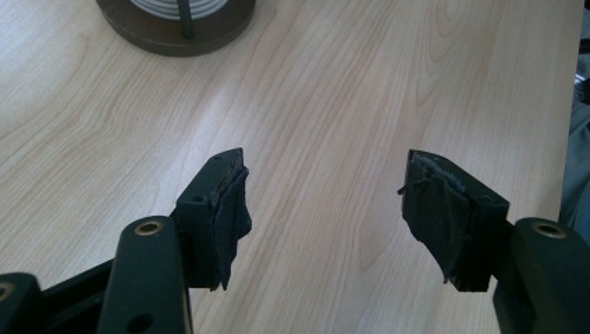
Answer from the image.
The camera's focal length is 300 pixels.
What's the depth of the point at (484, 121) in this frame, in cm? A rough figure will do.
about 23 cm
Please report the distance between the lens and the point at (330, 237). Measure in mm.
about 183 mm
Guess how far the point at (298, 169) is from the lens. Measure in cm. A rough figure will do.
about 19 cm
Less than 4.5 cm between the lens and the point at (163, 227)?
nope
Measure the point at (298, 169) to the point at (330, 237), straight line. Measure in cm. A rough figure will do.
about 5 cm
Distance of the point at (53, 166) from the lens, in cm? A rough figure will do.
about 17 cm
